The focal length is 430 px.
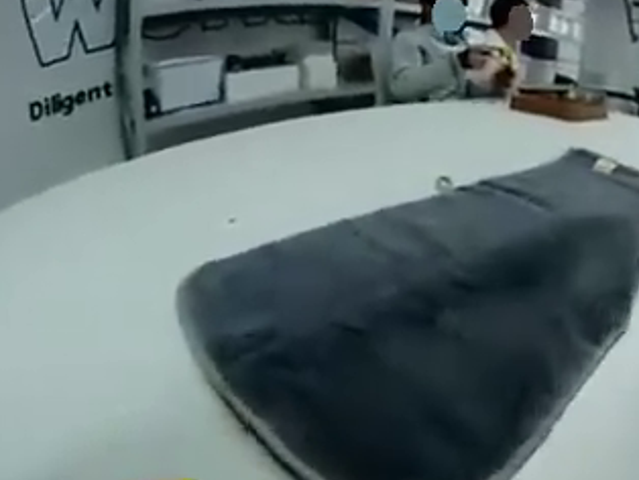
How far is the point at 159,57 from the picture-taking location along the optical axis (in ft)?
7.765

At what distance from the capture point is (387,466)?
17.9 centimetres

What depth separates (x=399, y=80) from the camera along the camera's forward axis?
1.695 meters

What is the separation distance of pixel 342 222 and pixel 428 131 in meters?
0.570

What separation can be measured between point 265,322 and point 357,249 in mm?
124

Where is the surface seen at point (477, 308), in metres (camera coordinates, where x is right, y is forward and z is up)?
(0.108, 0.280, -0.046)

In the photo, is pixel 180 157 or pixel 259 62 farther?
pixel 259 62

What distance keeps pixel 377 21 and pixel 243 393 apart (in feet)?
11.028

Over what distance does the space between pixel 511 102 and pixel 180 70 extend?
1673mm

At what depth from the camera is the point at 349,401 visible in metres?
0.219

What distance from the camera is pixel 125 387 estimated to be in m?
0.262

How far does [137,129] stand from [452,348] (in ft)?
6.782

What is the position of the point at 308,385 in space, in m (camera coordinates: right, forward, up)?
(-0.009, 0.234, -0.080)

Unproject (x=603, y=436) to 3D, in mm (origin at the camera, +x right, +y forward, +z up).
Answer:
(146, 175, -104)

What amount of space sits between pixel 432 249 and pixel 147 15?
6.696 ft

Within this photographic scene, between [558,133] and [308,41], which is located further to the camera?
[308,41]

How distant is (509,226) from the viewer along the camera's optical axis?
0.398m

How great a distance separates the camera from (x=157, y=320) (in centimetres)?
33.0

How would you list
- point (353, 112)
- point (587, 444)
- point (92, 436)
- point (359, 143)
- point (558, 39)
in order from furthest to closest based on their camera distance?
point (558, 39)
point (353, 112)
point (359, 143)
point (92, 436)
point (587, 444)

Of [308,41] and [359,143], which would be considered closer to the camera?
[359,143]

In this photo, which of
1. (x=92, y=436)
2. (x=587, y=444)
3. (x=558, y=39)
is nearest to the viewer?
(x=587, y=444)

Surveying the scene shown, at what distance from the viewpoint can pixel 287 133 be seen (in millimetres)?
1008

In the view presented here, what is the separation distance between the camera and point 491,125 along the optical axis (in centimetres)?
103.3
